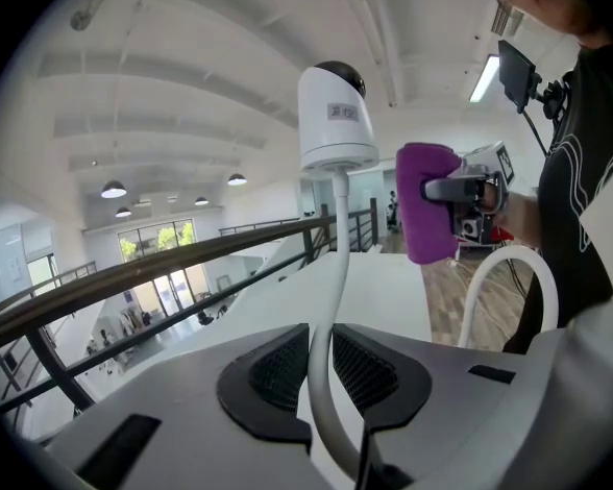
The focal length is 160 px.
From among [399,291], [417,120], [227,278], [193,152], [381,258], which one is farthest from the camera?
[227,278]

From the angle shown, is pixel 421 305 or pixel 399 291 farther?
pixel 399 291

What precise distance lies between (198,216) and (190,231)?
852 mm

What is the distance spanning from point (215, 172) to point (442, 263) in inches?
318.84

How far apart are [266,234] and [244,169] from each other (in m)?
6.68

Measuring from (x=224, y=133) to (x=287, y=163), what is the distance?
2.22m

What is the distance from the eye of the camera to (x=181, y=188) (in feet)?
19.02

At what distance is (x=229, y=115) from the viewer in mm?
3277

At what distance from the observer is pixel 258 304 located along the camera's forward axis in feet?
2.12

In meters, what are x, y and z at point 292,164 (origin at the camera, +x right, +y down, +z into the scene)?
(-0.507, -2.751, 5.062)

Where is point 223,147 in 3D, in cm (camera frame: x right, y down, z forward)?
(-285.8, -329.6, 462.4)

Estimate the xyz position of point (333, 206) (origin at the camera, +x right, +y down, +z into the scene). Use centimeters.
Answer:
(109.6, -159.5, 641.9)

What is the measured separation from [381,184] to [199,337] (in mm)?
6227

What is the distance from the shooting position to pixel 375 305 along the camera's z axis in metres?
0.52

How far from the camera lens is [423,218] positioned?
15.6 centimetres

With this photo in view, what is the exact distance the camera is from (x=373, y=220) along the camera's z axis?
3.93 meters

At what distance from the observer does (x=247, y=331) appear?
1.582 feet

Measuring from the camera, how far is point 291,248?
3.45 meters

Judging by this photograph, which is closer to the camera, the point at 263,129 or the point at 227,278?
the point at 263,129

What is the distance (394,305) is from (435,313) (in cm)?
166.2

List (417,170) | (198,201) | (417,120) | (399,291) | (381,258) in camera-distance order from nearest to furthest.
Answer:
(417,170) < (399,291) < (381,258) < (417,120) < (198,201)

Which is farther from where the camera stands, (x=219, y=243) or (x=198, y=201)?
(x=198, y=201)

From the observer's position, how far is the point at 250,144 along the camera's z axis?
4785 millimetres
